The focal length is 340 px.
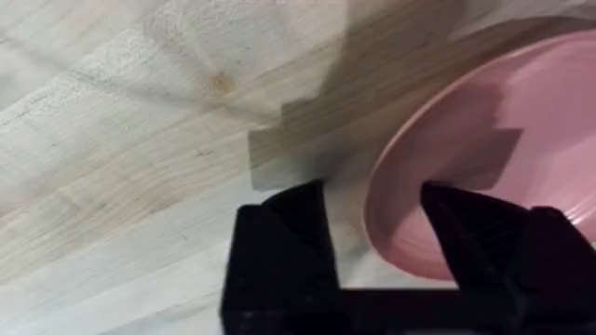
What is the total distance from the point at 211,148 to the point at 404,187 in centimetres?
11.6

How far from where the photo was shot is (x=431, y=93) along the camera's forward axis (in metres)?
0.172

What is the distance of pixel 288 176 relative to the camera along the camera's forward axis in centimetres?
20.2

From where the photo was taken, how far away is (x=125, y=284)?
0.261 metres

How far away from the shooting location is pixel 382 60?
0.524 ft

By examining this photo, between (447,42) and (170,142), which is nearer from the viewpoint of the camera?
(447,42)

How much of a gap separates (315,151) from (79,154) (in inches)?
5.07

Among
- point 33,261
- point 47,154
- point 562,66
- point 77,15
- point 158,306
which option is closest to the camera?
point 77,15

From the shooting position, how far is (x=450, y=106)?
0.173 m

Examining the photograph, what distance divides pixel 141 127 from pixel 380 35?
12.6 cm

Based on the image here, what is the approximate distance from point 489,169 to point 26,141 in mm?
260

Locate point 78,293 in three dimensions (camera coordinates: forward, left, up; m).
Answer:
(0.266, 0.170, -0.096)

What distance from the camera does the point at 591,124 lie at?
0.189 metres

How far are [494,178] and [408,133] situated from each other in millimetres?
76

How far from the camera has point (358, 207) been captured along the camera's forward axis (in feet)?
0.729

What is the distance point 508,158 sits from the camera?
202mm

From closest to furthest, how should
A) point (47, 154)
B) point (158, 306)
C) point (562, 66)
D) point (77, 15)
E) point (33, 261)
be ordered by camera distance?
point (77, 15), point (562, 66), point (47, 154), point (33, 261), point (158, 306)

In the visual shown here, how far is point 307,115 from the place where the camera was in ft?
0.578

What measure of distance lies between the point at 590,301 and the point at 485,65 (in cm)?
10.2

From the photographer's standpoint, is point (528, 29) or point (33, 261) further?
point (33, 261)

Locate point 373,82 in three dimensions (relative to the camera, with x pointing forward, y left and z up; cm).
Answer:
(16.6, -3.9, 4.3)

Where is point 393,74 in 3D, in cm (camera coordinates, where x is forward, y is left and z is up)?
(16.4, -4.8, 4.7)

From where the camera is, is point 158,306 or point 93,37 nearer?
point 93,37
